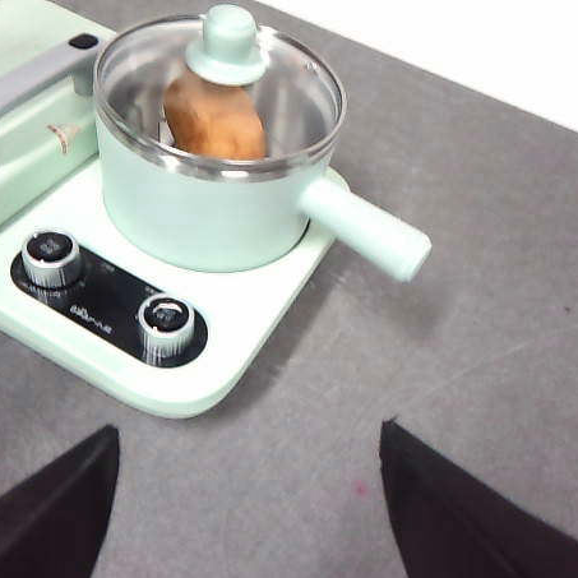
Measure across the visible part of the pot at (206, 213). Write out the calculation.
Real size ~ 16.2 cm
Opposite edges: (257, 265), (268, 28)
Apparent size = sqrt((268 - 257)**2 + (265 - 28)**2) = 237 px
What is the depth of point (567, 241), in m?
0.552
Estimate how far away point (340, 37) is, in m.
0.734
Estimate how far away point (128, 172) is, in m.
0.345
